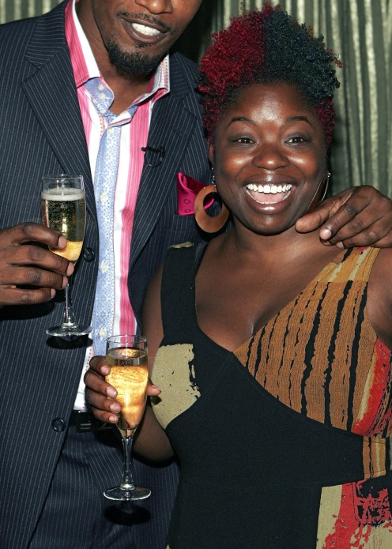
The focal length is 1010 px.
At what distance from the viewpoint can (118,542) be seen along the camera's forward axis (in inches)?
94.0

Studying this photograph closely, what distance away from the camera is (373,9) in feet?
12.6

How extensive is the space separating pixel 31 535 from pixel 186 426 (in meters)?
0.47

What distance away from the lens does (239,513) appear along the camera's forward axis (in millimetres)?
1953

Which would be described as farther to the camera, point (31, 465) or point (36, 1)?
point (36, 1)

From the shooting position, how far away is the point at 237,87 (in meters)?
2.12

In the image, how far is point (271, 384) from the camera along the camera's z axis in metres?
1.95

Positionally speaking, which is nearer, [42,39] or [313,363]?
[313,363]

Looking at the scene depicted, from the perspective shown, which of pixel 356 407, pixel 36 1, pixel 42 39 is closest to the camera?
pixel 356 407

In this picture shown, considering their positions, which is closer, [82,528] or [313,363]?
[313,363]

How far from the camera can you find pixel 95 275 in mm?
2193

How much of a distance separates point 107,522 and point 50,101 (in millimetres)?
975

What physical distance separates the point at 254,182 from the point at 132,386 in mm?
481

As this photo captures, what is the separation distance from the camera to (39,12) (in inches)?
162

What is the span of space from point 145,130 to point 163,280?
393 mm

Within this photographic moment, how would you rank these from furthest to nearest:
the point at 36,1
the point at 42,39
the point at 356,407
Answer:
the point at 36,1 → the point at 42,39 → the point at 356,407

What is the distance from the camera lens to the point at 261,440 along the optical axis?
194 cm

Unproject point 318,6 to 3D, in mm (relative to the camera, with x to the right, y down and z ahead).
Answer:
(471, -1033, 3883)

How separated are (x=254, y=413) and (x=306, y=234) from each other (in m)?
0.40

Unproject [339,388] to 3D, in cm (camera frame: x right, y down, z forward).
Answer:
(27, 21, 191)

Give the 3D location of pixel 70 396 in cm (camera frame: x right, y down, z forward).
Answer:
(-27, 27, 218)

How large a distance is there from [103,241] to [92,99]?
1.08 ft

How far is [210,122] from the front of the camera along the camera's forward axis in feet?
7.34
